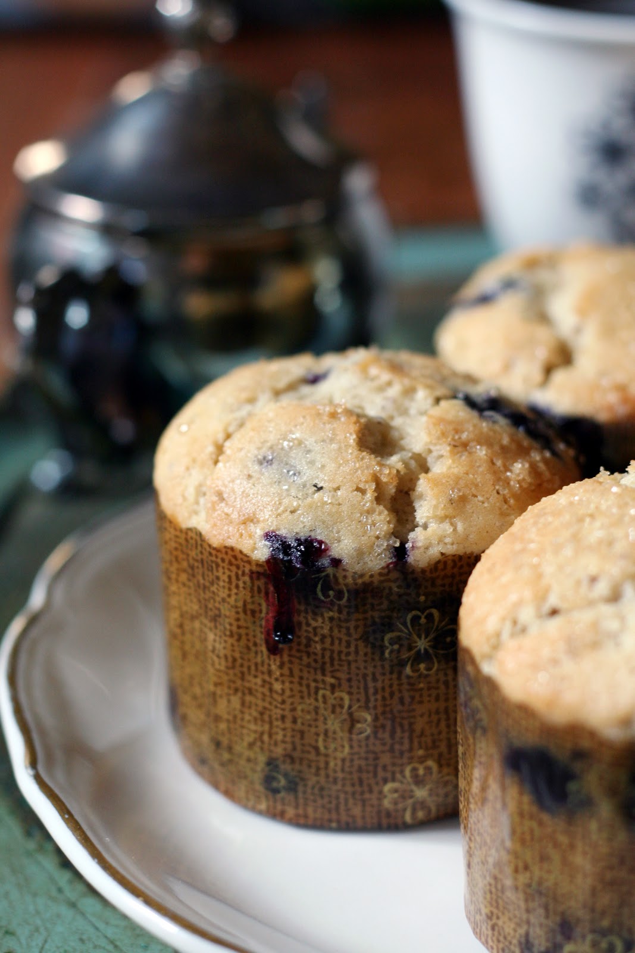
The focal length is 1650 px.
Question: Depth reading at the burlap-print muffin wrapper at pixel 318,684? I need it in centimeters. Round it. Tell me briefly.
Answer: Estimated at 27 cm.

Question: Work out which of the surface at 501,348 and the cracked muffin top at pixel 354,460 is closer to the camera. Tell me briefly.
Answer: The cracked muffin top at pixel 354,460, I think.

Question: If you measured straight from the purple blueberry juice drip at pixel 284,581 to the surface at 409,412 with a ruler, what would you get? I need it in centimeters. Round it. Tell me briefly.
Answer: approx 4 cm

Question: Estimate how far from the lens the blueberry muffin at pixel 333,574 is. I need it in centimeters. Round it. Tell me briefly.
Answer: Looks like 26 cm.

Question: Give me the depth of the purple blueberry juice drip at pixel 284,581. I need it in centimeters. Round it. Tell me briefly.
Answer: About 26 cm.

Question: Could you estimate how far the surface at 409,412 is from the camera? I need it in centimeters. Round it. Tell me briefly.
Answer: Estimated at 28 cm.

